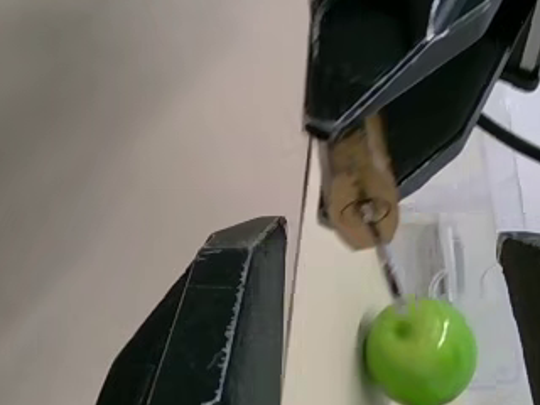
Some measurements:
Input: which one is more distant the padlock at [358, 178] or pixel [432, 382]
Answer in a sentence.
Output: Looking at the padlock at [358, 178] and pixel [432, 382], the one further back is pixel [432, 382].
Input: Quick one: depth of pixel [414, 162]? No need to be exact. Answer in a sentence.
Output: Pixel [414, 162] has a depth from the camera of 0.12 metres.
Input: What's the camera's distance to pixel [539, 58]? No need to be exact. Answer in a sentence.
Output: The depth of pixel [539, 58] is 0.16 metres.
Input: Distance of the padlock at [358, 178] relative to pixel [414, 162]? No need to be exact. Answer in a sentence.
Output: In the real scene, pixel [414, 162] and the padlock at [358, 178] are separated by 0.03 metres, point to point.
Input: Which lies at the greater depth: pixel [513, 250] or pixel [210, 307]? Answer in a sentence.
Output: Of pixel [513, 250] and pixel [210, 307], the camera is farther from pixel [513, 250].
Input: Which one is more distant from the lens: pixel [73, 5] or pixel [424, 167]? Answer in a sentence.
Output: Of pixel [73, 5] and pixel [424, 167], the one with the larger depth is pixel [73, 5].
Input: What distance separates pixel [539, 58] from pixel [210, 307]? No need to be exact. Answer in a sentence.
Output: The actual distance between pixel [539, 58] and pixel [210, 307] is close to 0.13 metres.
